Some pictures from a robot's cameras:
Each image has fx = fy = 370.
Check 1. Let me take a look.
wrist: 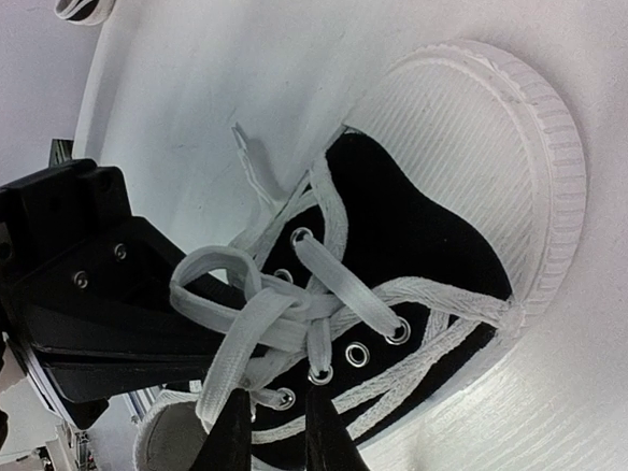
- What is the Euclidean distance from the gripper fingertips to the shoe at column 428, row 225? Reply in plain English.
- Distance from the claw tips to the shoe at column 428, row 225 is estimated at 62 millimeters.
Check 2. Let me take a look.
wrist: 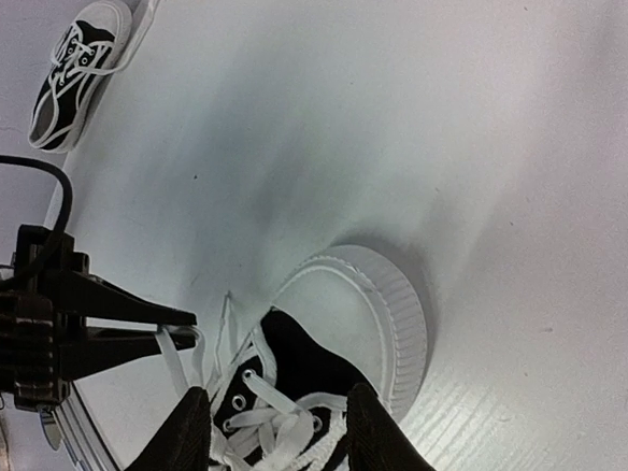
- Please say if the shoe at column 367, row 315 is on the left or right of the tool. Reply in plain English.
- With the gripper as reference, the shoe at column 367, row 315 sits to the right.
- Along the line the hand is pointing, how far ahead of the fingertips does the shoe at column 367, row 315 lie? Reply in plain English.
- Along where the gripper points, the separation between its tips and the shoe at column 367, row 315 is 63 millimeters.
